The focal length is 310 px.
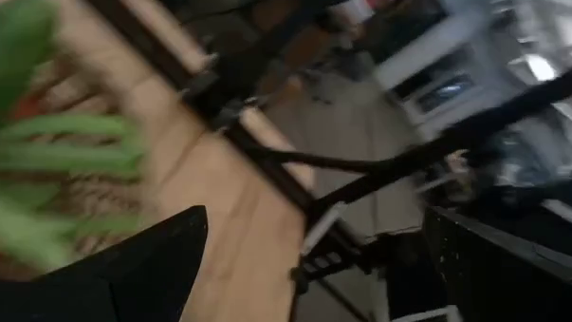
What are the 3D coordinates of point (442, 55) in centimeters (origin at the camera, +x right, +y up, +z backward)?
(258.1, 173.5, -502.8)

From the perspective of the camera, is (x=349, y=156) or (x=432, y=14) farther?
(x=432, y=14)

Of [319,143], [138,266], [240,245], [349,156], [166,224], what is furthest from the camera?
[349,156]

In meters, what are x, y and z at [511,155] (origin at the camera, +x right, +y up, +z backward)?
(3.439, 0.086, -4.589)

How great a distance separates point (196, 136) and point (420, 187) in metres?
4.954

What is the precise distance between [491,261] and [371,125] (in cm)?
493.0

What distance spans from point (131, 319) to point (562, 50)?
570.4 cm

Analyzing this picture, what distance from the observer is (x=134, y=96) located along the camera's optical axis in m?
0.540

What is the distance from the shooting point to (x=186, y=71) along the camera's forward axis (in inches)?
26.42

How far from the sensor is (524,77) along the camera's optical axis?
4.763 m

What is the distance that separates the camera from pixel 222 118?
0.654 meters

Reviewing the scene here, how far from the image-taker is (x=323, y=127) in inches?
132.37

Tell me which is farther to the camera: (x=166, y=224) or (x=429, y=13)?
(x=429, y=13)

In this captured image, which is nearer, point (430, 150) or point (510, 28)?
point (430, 150)

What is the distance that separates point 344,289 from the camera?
237.2 cm

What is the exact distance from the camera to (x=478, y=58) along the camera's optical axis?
489.4 centimetres

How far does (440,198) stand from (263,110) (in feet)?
11.997

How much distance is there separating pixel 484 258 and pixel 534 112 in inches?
24.02

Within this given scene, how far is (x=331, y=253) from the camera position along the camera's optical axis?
2.739 feet

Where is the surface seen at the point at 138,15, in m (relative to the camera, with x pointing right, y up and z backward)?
(-0.300, 0.296, -0.631)

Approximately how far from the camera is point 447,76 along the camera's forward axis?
5135mm

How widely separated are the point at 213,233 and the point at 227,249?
3.7 centimetres

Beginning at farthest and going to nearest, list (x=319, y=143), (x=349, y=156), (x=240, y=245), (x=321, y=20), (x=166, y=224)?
1. (x=349, y=156)
2. (x=319, y=143)
3. (x=321, y=20)
4. (x=240, y=245)
5. (x=166, y=224)
